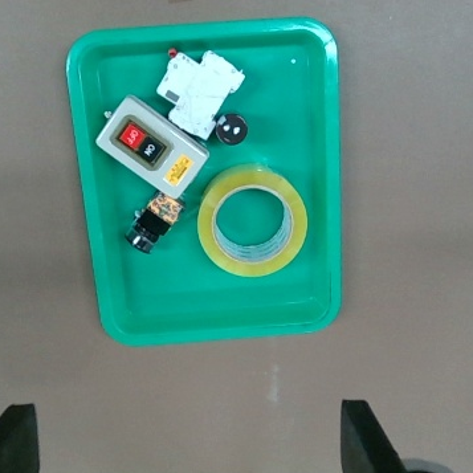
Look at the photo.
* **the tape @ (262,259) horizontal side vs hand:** right
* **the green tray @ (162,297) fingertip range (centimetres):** 42.5
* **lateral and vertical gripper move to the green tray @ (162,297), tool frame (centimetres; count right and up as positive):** (-6.1, -6.5)
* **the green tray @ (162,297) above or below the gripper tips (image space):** above
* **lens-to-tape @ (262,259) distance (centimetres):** 53.4
